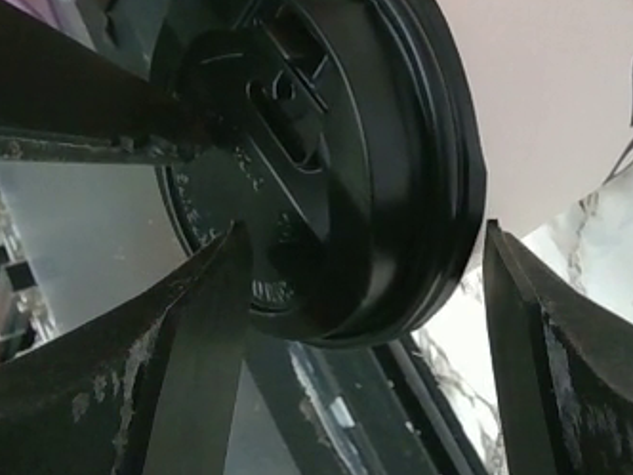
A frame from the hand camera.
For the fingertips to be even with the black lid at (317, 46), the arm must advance 2.0 centimeters.
